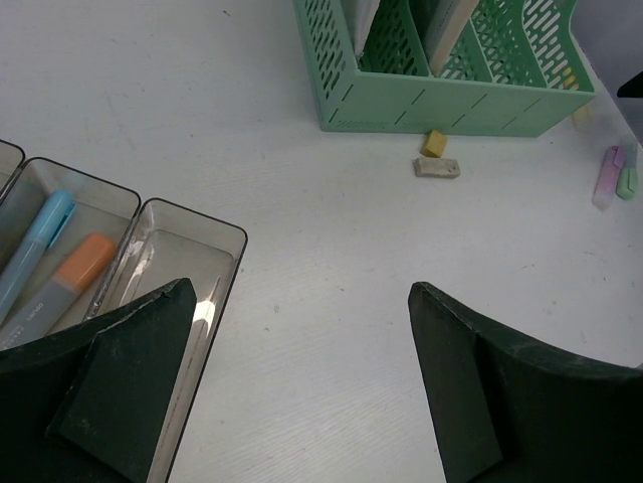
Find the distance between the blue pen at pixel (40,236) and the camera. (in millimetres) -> 283
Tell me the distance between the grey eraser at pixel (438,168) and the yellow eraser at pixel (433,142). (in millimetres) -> 33
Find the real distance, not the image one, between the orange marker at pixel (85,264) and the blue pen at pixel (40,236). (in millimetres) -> 36
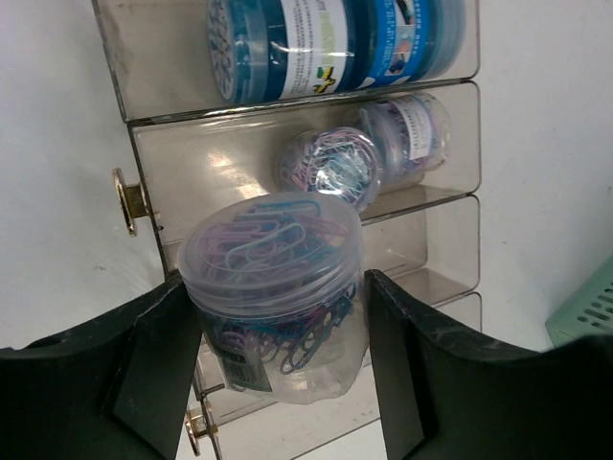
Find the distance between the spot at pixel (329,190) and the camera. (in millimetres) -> 238
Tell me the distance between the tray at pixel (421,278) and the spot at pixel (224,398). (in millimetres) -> 202
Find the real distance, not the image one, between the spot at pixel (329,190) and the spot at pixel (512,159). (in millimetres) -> 230
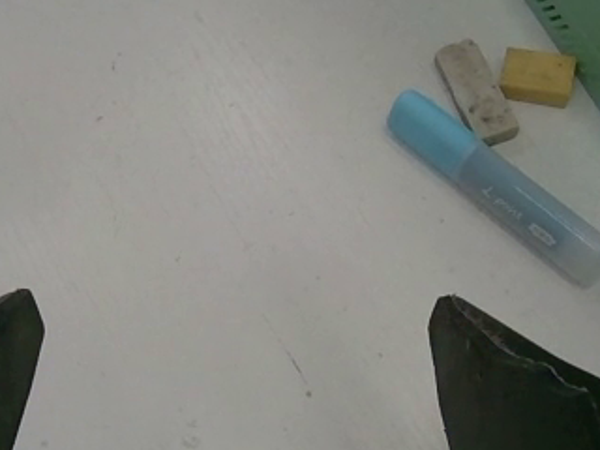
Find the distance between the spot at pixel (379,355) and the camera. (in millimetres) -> 318
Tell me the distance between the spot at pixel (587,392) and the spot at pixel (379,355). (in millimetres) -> 225
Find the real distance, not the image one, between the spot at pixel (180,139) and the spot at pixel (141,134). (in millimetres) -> 22
